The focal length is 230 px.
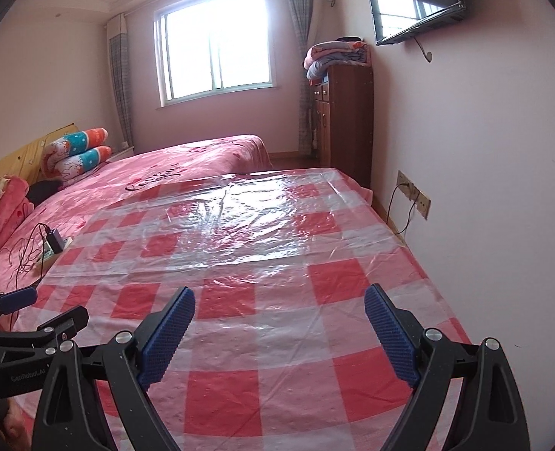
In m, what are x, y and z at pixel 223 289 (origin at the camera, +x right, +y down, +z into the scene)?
(-0.055, 0.066, 0.230)

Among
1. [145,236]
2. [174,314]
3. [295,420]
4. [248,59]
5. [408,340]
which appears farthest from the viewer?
[248,59]

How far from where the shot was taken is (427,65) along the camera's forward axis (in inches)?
23.77

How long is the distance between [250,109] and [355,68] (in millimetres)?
1462

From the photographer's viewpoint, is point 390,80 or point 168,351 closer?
point 168,351

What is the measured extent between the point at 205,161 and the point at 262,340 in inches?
38.62

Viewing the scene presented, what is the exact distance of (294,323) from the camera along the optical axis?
0.19 metres

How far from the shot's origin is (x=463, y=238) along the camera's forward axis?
0.59m

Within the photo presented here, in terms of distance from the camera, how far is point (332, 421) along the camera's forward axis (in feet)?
0.36

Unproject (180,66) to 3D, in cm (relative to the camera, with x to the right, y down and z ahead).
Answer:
(-119.7, -193.7, 217.5)

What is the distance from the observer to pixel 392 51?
33.08 inches

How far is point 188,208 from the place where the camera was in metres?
0.41

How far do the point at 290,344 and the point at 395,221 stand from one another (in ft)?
3.93

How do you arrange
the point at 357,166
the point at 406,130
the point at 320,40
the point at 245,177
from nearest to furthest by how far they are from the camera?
the point at 245,177, the point at 406,130, the point at 357,166, the point at 320,40

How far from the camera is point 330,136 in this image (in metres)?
1.45

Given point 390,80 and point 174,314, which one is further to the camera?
point 390,80

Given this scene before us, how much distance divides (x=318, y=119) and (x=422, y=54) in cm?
141.4

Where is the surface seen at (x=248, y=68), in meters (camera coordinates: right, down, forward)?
(-0.338, -1.774, 2.188)

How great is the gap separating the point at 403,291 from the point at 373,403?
11.6 centimetres

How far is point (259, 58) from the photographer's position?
210.7 cm

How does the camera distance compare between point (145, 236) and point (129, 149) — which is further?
point (129, 149)

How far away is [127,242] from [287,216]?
0.27m

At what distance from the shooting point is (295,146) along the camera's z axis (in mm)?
2559
